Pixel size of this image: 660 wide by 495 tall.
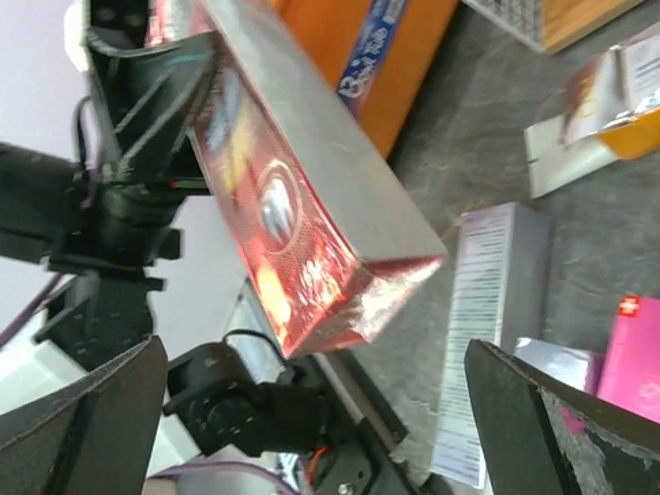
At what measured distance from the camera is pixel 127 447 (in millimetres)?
115

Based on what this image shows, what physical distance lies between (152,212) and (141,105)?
0.086 metres

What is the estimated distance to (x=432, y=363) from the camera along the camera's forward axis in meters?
0.401

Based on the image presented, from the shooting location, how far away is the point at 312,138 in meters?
0.188

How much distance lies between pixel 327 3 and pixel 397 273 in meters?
0.308

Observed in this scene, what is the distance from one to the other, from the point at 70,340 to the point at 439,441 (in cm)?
25.0

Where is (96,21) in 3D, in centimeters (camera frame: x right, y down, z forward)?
(-14.3, -13.8, 33.1)

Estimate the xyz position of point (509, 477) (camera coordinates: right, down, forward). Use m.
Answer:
(0.040, 0.051, 0.115)

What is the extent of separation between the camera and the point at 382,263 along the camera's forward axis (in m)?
0.161

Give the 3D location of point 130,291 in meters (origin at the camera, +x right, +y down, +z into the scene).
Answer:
(-0.133, 0.029, 0.352)

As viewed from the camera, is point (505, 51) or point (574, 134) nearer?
point (574, 134)

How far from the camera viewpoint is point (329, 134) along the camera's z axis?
0.631ft

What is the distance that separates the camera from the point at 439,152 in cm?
46.1

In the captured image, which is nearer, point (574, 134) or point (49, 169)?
point (574, 134)

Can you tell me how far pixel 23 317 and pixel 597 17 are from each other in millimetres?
435

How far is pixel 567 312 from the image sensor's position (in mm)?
314

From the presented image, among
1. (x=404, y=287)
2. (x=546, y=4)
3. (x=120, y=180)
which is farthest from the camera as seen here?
(x=546, y=4)

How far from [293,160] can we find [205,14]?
3.91 inches

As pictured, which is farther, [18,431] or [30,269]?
[30,269]

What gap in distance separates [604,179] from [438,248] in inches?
7.74

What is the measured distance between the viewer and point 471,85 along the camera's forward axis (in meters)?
0.448

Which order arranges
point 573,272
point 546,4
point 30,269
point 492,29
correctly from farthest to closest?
1. point 30,269
2. point 492,29
3. point 546,4
4. point 573,272

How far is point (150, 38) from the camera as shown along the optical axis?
35.4cm
